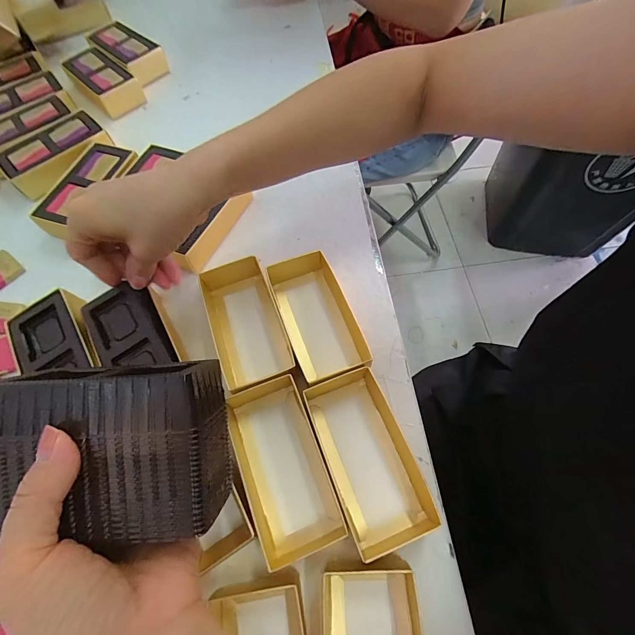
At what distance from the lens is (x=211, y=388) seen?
0.617ft

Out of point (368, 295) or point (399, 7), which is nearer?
point (368, 295)

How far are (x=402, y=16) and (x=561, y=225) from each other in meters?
0.987

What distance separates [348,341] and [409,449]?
0.100 metres

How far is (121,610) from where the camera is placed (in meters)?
0.140

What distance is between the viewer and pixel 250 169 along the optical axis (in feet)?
0.821

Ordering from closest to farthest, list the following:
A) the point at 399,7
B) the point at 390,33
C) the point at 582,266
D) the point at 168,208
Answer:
the point at 168,208 < the point at 399,7 < the point at 390,33 < the point at 582,266

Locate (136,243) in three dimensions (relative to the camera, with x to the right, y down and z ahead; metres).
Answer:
(-0.128, -0.052, 0.239)

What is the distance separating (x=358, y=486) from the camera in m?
0.257

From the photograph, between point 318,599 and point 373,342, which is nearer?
point 318,599

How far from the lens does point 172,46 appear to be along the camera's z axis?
56.3 centimetres

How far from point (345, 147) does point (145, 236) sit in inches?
6.83

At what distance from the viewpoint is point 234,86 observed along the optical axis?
58.8 cm

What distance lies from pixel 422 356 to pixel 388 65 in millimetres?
863

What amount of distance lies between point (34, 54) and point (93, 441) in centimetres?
57.7

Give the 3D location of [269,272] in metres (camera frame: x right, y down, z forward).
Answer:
(-0.044, -0.042, 0.313)

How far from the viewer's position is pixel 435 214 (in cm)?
124.4

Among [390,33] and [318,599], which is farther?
[390,33]

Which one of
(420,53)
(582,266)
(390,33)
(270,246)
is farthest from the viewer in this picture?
(582,266)

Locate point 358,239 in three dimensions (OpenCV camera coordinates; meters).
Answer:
(0.043, -0.082, 0.354)

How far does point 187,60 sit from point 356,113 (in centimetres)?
47.7

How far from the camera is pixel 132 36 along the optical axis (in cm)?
47.4

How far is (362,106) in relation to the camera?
0.878ft
